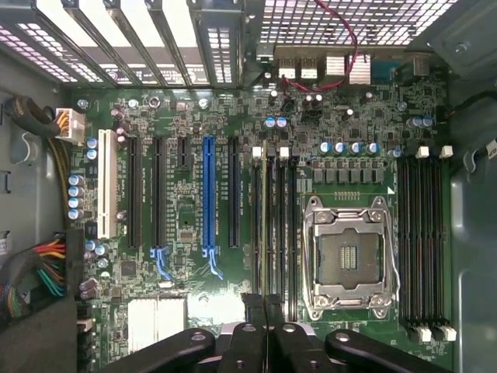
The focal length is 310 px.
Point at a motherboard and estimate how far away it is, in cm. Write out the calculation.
Location: (216, 196)
Endpoints: (85, 231), (449, 220)
Size in pixels = sqrt((449 - 85)**2 + (231 - 220)**2) = 364 px
True size ~ 31.0 cm
Depth = focal length * true size / size in pixels = 310 * 31.0 / 364 = 26.4 cm
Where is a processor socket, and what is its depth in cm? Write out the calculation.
Location: (349, 271)
Endpoints: (350, 208), (351, 308)
Size in pixels = sqrt((351 - 350)**2 + (308 - 208)**2) = 100 px
True size ~ 8.3 cm
Depth = focal length * true size / size in pixels = 310 * 8.3 / 100 = 25.7 cm
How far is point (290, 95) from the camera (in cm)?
24.2
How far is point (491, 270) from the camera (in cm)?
22.5
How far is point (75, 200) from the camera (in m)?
0.247
